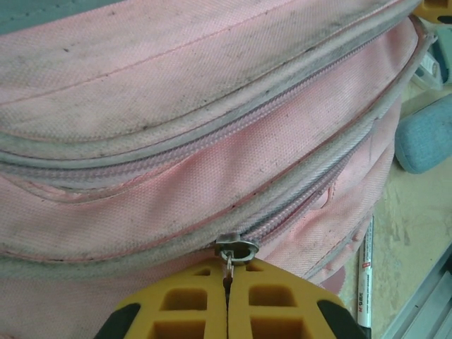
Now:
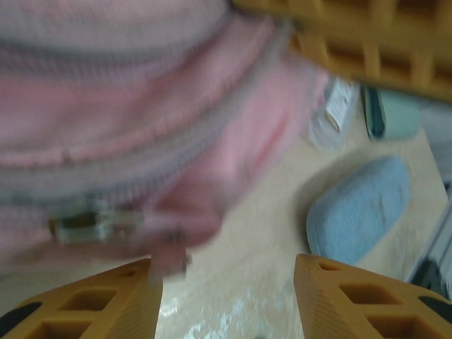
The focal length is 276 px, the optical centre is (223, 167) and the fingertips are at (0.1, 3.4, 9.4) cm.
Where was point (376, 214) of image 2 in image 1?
[447, 130]
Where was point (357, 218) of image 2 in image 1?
[432, 131]
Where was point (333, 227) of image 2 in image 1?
[414, 135]
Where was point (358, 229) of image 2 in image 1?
[433, 139]
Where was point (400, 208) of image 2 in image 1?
out of view
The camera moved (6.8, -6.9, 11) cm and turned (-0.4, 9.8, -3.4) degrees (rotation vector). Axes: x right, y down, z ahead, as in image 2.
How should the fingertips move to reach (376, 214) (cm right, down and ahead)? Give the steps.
Match in image 1: (447, 130)
Lens distortion: small
Without the rotation = (447, 130) rotated by (0.4, -9.8, 3.4) degrees = (379, 143)
Parallax in y = 143 - 214 = -71 px
Pixels from centre = 143 - 167 = -24 px
Depth = (focal length * move down - pixels from centre * move ahead) / parallax = (276 * (-6.9) - (-24) * 11) / (-71) = (-1904.4 - (-264)) / (-71) = -1640.4 / (-71) = 23.1 cm
Right of the camera ~ 13.0 cm
Down from the camera ~ 3.9 cm
Offset = (right, down, depth) - fingertips = (13.0, 3.9, 23.1) - (0.1, 3.4, 9.4) = (12.9, 0.5, 13.7) cm
Between the fingers? no
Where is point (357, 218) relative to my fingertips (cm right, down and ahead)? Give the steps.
Match in image 1: (432, 131)
Lens distortion: small
Without the rotation = (432, 131) rotated by (0.4, -9.8, 3.4) degrees = (367, 143)
Parallax in y = 143 - 218 = -75 px
Pixels from centre = 143 - 167 = -24 px
Depth = (focal length * move down - pixels from centre * move ahead) / parallax = (276 * (-6.9) - (-24) * 11) / (-75) = (-1904.4 - (-264)) / (-75) = -1640.4 / (-75) = 21.9 cm
Right of the camera ~ 10.8 cm
Down from the camera ~ 4.1 cm
Offset = (right, down, depth) - fingertips = (10.8, 4.1, 21.9) - (0.1, 3.4, 9.4) = (10.7, 0.7, 12.5) cm
Between the fingers? no
